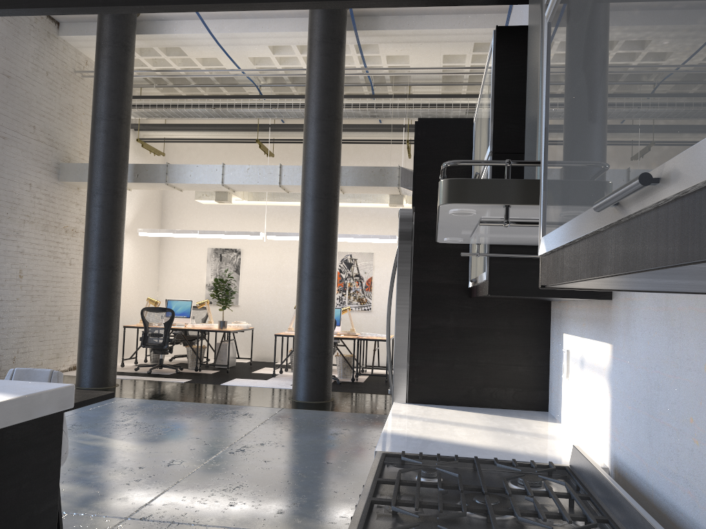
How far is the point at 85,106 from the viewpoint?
33.3 ft

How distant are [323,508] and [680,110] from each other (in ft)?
12.7

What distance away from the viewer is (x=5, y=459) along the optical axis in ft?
6.94

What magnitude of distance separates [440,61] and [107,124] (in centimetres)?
514

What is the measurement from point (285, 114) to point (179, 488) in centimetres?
797

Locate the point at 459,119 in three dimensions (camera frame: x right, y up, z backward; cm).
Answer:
(48, 70, -278)

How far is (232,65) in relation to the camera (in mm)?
10274

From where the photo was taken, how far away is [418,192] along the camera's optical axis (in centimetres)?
279

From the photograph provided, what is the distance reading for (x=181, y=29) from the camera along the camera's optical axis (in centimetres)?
912

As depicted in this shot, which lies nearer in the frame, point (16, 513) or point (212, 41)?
point (16, 513)

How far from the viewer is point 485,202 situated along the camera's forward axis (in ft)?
3.63

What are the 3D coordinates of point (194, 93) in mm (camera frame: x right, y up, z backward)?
(-3067, 3489, -11798)

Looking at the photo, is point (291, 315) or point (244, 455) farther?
point (291, 315)

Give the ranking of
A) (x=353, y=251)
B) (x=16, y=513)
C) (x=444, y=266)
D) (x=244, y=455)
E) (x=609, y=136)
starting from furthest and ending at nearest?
(x=353, y=251), (x=244, y=455), (x=444, y=266), (x=16, y=513), (x=609, y=136)

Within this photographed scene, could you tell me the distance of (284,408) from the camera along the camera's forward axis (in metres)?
7.43

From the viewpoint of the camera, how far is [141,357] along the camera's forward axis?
12426 mm

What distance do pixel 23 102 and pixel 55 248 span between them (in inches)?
86.1

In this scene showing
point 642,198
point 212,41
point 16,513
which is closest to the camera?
point 642,198

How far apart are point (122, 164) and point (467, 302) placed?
7.19 metres

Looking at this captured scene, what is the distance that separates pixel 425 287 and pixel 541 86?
149 centimetres

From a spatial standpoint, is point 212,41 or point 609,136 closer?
point 609,136

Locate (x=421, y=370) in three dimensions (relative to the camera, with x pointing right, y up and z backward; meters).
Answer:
(0.31, -0.43, -2.75)

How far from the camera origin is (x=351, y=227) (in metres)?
12.6
